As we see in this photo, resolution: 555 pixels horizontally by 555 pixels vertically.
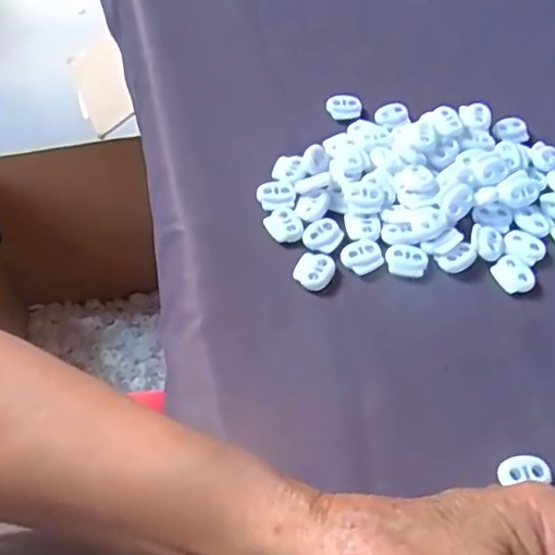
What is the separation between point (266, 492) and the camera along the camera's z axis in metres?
0.20

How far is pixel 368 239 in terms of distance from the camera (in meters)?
0.34

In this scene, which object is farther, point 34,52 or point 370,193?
point 34,52

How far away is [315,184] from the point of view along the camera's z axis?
361 millimetres

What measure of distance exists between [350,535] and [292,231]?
0.19 m

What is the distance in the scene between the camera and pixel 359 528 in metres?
0.19

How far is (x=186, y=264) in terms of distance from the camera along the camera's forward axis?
13.26 inches

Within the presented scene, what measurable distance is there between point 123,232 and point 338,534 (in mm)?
660

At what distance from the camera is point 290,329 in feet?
1.02

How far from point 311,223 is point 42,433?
0.18 metres

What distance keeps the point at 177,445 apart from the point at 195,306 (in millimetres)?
108

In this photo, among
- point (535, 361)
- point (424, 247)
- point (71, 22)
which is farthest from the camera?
point (71, 22)

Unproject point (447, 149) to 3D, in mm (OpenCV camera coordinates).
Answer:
(101, -76, 374)

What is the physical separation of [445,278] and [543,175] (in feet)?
0.34

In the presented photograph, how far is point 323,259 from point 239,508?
0.536 ft

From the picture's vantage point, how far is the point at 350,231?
346mm

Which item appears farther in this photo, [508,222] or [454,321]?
[508,222]

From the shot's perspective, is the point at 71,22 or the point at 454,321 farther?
the point at 71,22

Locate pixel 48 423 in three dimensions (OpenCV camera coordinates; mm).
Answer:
(-83, 53, 229)

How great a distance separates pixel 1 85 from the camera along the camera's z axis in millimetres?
1431

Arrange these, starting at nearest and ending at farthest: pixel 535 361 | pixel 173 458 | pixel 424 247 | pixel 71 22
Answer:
pixel 173 458, pixel 535 361, pixel 424 247, pixel 71 22

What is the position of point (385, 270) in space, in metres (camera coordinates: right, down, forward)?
(0.058, -0.004, 0.336)

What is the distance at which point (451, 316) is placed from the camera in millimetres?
321
